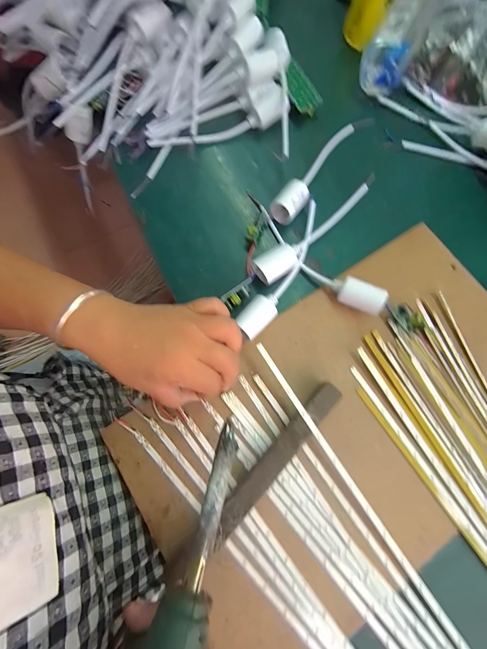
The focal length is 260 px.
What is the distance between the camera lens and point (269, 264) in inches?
11.07

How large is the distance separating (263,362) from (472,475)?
23.1cm

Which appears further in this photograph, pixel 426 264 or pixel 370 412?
pixel 426 264

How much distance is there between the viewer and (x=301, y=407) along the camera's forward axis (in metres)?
0.24

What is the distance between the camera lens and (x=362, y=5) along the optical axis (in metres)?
0.35

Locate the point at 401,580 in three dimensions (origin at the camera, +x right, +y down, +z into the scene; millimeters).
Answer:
(140, 227, 228)

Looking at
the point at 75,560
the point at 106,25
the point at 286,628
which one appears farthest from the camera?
the point at 106,25

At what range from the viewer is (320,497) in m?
0.24

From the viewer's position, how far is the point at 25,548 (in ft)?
0.49

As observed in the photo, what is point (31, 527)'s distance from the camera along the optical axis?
0.16 metres

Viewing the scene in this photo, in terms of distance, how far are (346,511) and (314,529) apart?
35 mm

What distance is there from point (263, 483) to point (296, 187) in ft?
1.01

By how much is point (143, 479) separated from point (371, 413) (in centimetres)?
23.2

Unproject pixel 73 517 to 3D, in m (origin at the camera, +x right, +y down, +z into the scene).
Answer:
(-0.119, 0.136, 0.181)

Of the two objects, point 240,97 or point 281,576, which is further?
point 240,97

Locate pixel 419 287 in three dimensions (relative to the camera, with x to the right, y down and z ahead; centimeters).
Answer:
(20.7, -4.3, 30.2)

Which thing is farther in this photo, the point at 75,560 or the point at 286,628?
the point at 286,628

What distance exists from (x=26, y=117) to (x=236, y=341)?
1.585 ft

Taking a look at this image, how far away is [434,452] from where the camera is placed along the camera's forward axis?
0.846 feet

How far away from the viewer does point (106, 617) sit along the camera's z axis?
6.89 inches

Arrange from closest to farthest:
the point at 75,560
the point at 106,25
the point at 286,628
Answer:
the point at 75,560, the point at 286,628, the point at 106,25

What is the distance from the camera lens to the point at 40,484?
17.4cm

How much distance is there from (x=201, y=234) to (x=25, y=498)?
0.27 meters
